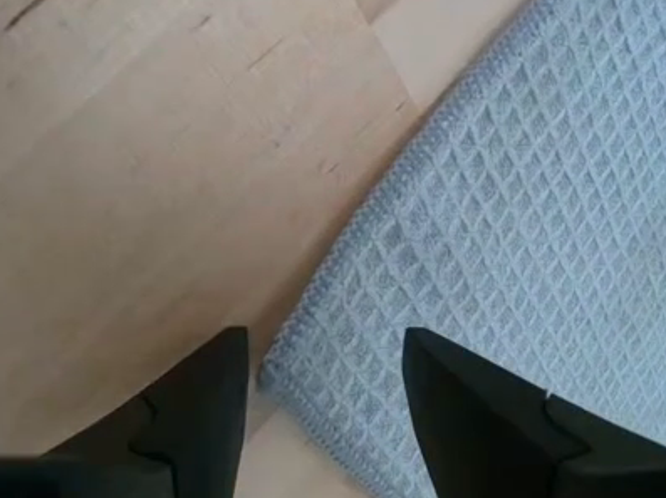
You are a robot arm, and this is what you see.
Give me the side offset to the towel seen at 561,225, measured from the fingertips.
The left-right offset of the towel seen at 561,225 with respect to the end effector is 0.066 metres to the right.
Let me know the depth of the towel seen at 561,225.
The range from the camera to the towel seen at 561,225 is 0.147 metres.
